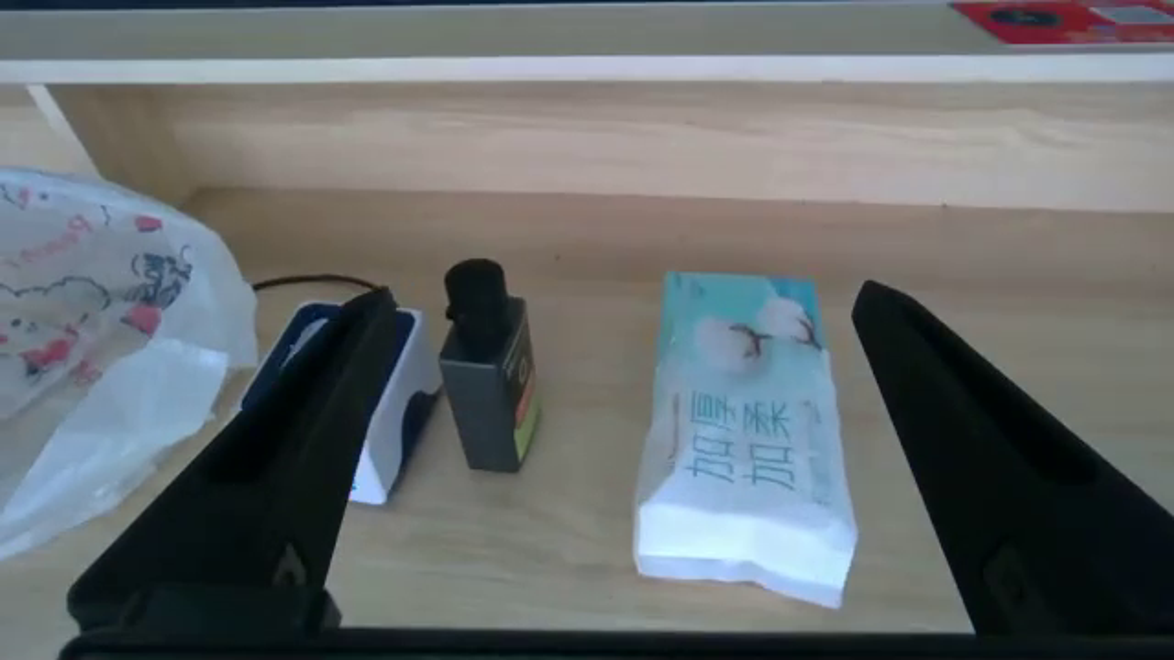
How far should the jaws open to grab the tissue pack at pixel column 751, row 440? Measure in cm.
10.6 cm
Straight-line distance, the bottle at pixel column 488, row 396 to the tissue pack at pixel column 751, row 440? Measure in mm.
147 mm
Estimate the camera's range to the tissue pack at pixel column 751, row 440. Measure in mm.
332 mm
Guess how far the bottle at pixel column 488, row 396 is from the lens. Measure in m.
0.338 m
